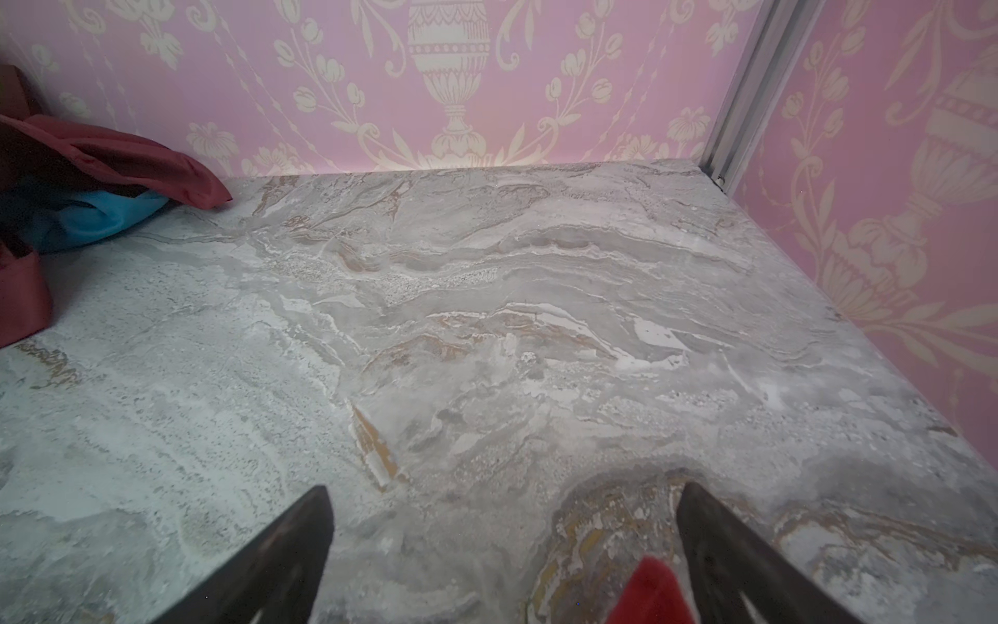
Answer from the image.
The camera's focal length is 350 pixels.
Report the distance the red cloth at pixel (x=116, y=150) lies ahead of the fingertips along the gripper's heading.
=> I'd say 275 mm.
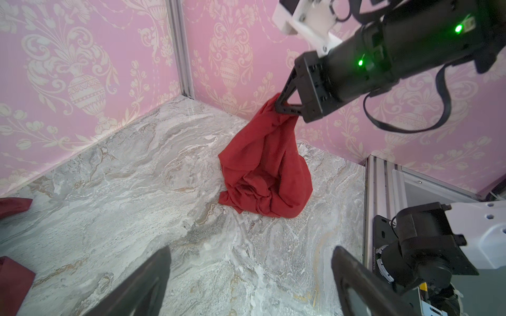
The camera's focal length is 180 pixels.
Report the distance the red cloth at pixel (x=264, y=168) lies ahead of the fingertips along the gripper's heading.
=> I'd say 252 mm.
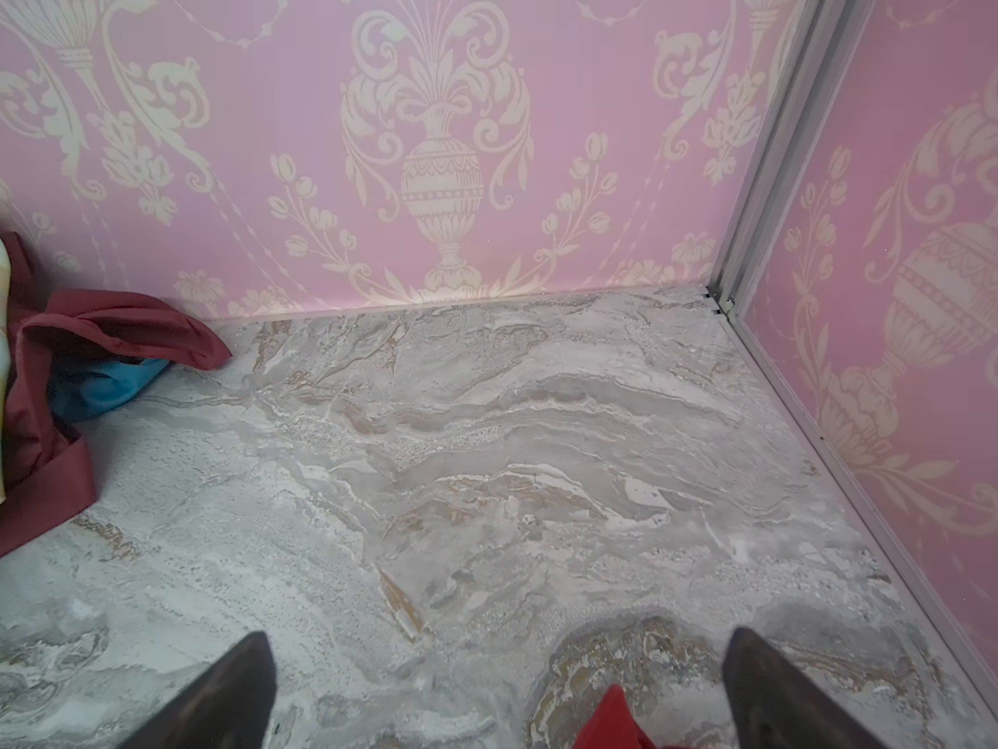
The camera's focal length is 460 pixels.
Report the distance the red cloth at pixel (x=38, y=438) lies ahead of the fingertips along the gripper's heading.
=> I'd say 227 mm.
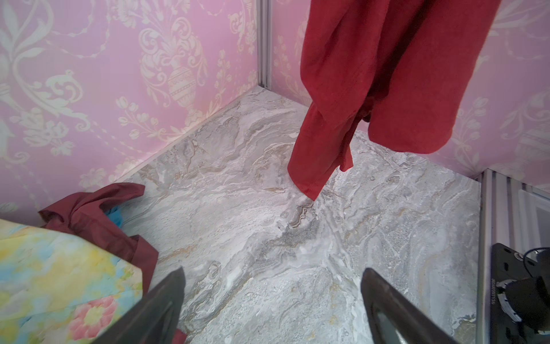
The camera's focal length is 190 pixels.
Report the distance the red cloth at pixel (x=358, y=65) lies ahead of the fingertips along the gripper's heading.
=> I'd say 133 mm.
